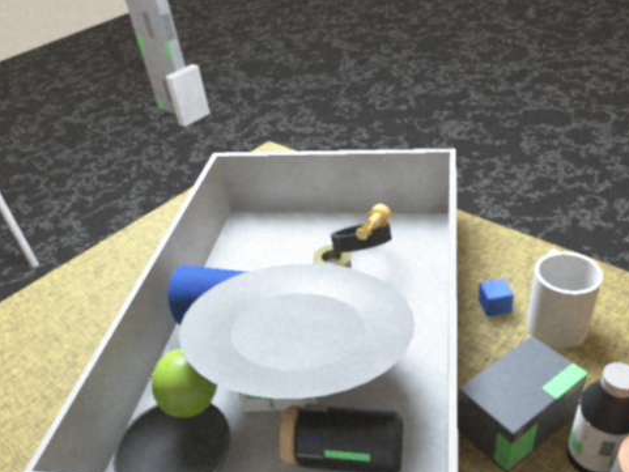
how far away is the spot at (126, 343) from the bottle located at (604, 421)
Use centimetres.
Close to 53.4 centimeters.
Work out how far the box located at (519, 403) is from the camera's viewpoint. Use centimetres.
59.0 centimeters or so.
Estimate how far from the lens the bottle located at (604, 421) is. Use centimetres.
Maybe 53.9 centimeters.
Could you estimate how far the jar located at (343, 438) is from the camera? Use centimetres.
I'd say 59.3 centimeters.
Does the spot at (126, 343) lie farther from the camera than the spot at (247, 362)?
Yes
